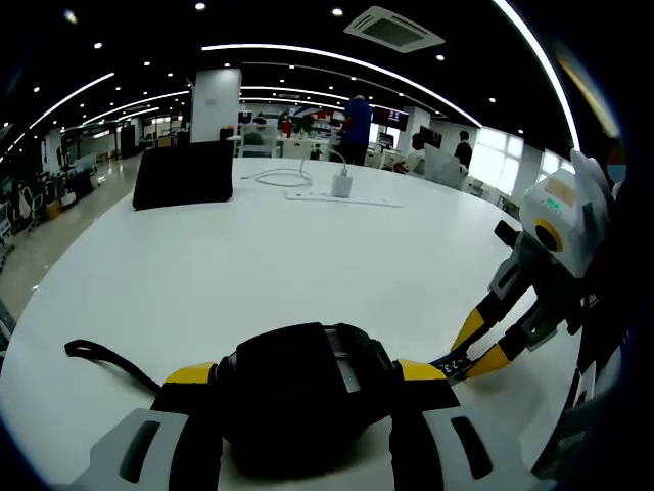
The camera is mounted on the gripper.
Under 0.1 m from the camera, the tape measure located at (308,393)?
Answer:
yes
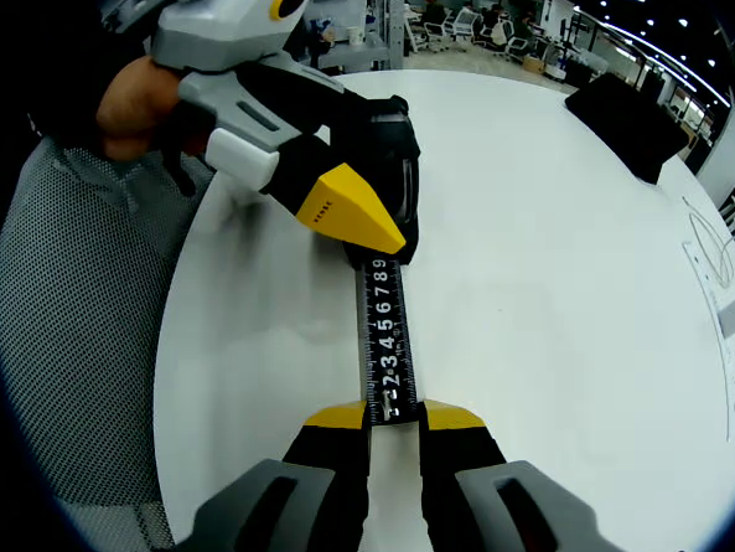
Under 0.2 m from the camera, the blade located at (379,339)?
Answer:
yes
